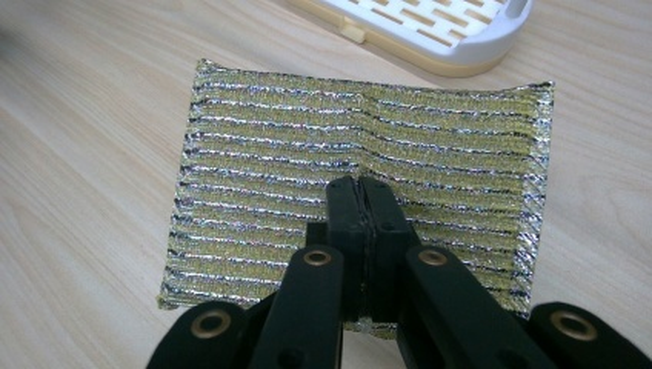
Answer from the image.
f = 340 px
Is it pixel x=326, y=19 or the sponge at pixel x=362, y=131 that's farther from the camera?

Pixel x=326, y=19, it's more distant.

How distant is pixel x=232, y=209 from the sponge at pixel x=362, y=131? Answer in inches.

About 2.1 inches.

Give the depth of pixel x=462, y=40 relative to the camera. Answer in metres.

Maybe 0.173 metres.

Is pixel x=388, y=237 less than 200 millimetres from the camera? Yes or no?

Yes.

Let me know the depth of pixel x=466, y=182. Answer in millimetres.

Roughly 105 millimetres from the viewpoint.

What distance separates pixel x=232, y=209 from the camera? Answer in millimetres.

Close to 117 millimetres.

